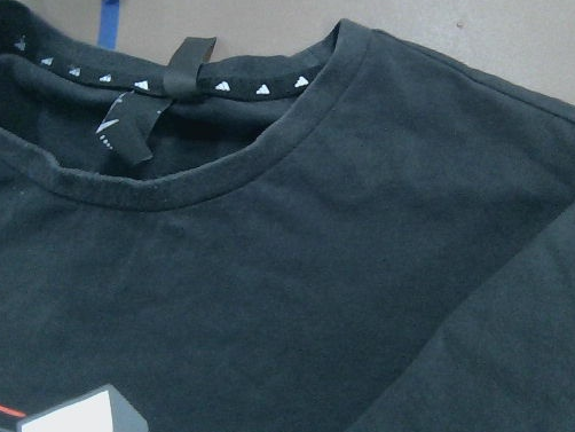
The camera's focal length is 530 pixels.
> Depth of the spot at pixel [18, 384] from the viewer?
22 cm.
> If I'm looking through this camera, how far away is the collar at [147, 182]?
24 cm.
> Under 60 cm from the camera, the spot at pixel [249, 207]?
Yes.
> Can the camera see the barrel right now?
No.
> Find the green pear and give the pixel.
Green pear not visible.
